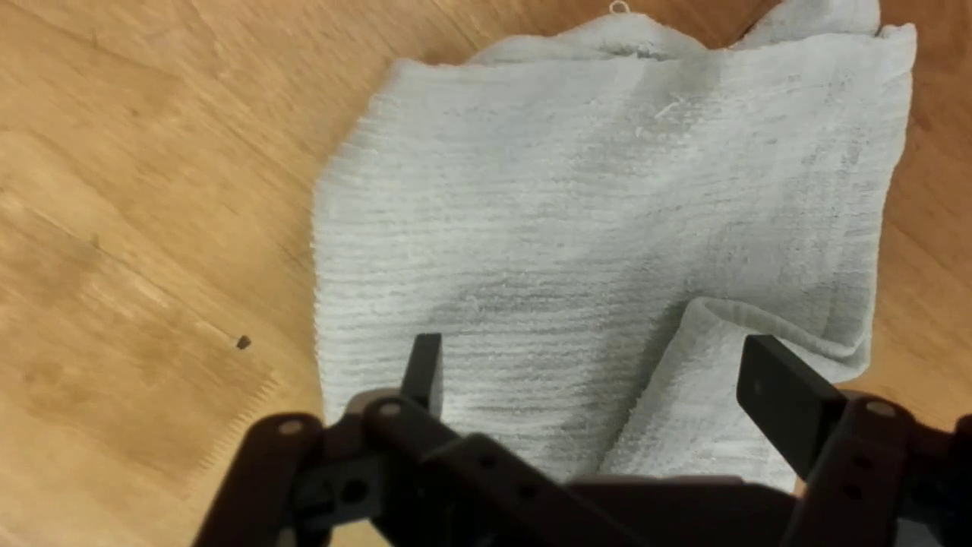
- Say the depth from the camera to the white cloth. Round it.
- Around 0.19 m
